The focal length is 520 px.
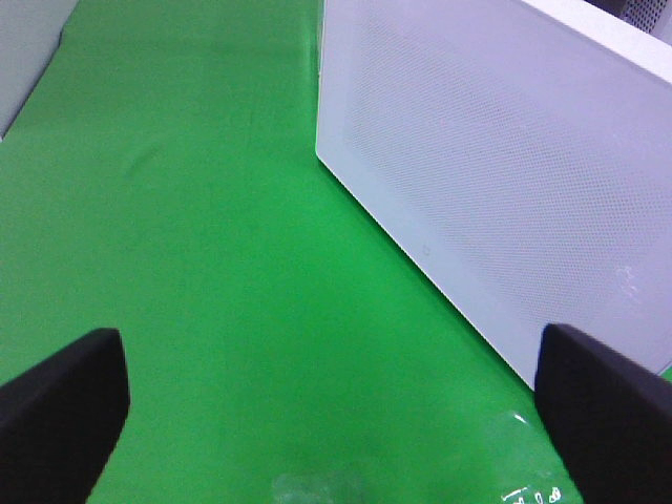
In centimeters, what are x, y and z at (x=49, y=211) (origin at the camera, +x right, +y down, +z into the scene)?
(-27.6, -1.7, 50.8)

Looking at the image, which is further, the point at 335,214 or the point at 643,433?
the point at 335,214

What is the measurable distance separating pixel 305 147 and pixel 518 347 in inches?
12.50

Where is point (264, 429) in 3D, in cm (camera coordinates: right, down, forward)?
(-4.9, 14.2, 36.8)

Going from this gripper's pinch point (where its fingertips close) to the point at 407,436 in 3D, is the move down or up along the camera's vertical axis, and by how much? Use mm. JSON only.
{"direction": "down", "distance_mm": 114}

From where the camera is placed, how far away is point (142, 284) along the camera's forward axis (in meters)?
0.452

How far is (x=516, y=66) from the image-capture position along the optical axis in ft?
0.943

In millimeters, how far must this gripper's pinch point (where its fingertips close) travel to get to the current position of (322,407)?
277

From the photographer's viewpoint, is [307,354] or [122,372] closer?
[122,372]

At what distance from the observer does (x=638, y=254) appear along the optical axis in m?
0.265

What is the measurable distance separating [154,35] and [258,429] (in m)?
0.603

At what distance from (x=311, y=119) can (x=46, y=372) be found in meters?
0.550

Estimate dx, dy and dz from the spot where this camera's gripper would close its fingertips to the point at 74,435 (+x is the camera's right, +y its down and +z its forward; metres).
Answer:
(-0.048, 0.007, -0.023)

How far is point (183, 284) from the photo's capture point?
0.453 meters

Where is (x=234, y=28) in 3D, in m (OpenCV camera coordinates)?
(-0.146, -0.294, 0.766)

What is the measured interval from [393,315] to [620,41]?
264mm

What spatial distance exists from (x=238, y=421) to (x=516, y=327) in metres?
0.210

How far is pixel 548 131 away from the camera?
0.285 metres

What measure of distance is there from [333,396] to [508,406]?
129mm

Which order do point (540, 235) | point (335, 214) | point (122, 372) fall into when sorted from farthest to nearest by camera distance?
point (335, 214), point (540, 235), point (122, 372)

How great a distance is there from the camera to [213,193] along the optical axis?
1.739ft

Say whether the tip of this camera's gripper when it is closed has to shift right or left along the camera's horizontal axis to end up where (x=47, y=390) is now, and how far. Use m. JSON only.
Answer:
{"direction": "left", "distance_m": 0.049}

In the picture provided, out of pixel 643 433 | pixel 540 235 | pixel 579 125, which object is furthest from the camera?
pixel 540 235

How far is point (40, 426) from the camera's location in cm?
8.7

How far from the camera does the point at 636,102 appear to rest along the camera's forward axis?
0.778 feet

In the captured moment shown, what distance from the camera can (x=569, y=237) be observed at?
0.300m

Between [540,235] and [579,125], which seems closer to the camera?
[579,125]
